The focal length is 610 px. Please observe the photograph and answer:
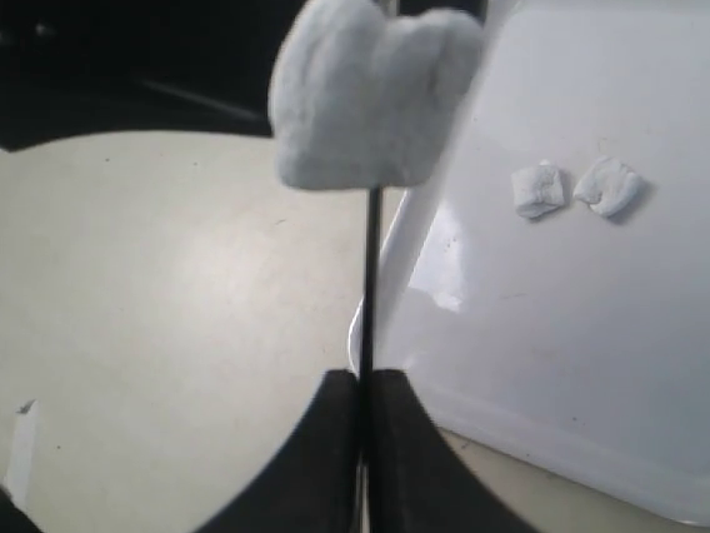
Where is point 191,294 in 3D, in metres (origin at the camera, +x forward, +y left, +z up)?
(0.402, 0.105, -0.018)

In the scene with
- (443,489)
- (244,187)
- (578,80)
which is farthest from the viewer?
(244,187)

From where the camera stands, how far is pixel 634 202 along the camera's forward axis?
0.969 feet

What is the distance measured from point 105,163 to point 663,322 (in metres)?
0.41

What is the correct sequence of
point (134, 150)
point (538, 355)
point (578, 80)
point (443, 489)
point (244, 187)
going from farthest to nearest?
point (134, 150), point (244, 187), point (578, 80), point (538, 355), point (443, 489)

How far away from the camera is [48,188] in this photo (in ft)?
1.68

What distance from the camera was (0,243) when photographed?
0.51 m

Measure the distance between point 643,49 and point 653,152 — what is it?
0.06m

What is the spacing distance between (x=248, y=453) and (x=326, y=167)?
0.936ft

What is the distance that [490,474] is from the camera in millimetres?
284

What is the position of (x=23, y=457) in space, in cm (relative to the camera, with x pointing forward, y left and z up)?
(41.4, 21.6, -12.4)

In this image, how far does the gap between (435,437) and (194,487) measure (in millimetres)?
295

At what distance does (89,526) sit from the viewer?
0.37 meters

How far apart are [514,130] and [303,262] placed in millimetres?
144

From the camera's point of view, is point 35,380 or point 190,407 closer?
point 190,407

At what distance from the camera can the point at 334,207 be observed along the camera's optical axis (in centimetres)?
37.6

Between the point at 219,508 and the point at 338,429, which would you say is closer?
the point at 338,429

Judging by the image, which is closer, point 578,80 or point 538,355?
point 538,355

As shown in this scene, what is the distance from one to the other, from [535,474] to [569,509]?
1.9 cm

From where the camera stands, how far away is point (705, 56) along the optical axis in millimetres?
305

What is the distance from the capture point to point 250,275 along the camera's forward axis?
0.39 metres

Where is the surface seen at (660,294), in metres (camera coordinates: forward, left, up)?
(0.276, -0.137, -0.013)

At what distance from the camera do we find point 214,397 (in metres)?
0.37
